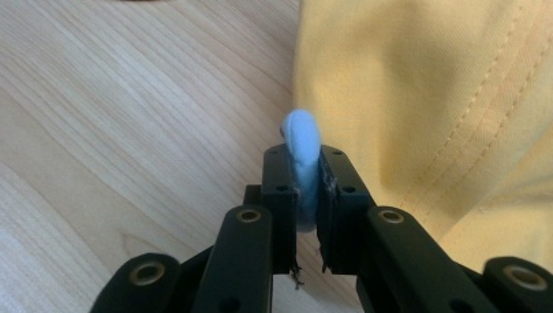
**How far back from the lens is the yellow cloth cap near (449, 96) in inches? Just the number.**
4.0

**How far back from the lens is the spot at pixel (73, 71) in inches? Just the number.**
6.1

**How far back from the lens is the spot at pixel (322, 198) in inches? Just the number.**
3.5

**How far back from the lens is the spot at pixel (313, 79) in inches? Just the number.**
5.1

